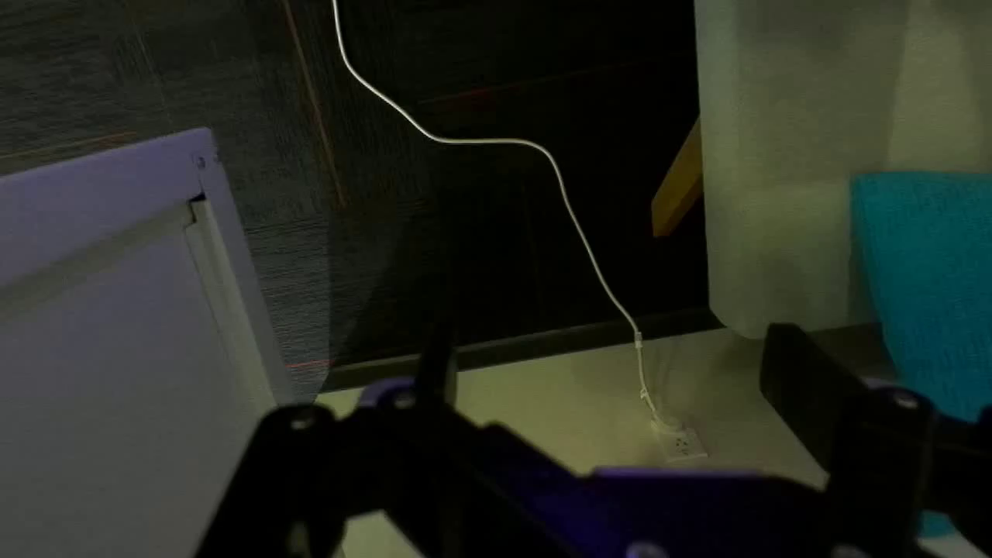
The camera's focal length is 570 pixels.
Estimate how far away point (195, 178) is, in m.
0.339
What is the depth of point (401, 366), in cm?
143.7
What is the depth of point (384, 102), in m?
1.238
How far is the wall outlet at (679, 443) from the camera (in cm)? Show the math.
Actual span: about 6.7 cm
Edge pixels: (661, 446), (700, 440)
Apparent span = sqrt((700 - 661)^2 + (446 - 440)^2) = 39 px
Depth = focal length * actual span / apparent span = 570 * 6.7 / 39 = 97.9 cm
